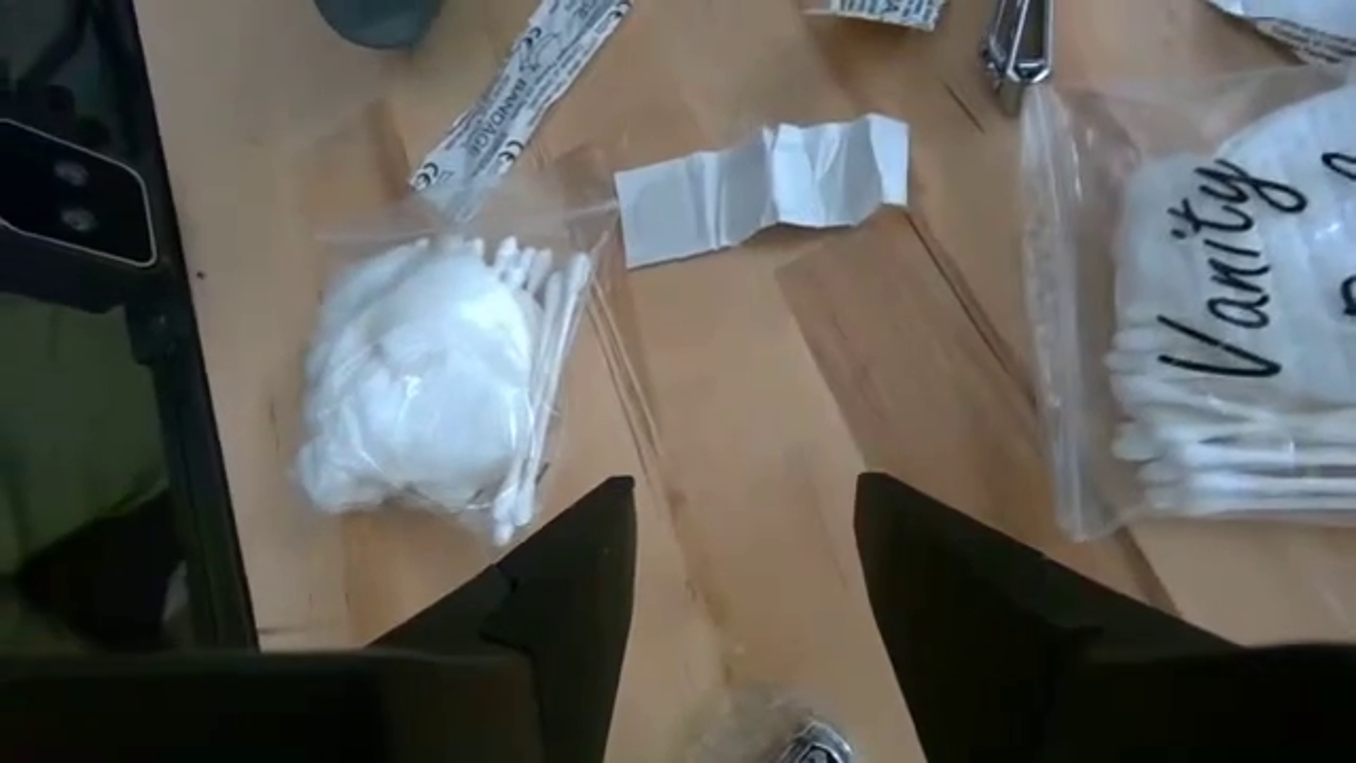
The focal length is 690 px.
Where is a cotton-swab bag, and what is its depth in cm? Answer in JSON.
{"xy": [426, 393], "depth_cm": 16.9}
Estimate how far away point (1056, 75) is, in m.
0.17
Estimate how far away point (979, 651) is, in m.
0.07
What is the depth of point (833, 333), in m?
0.17
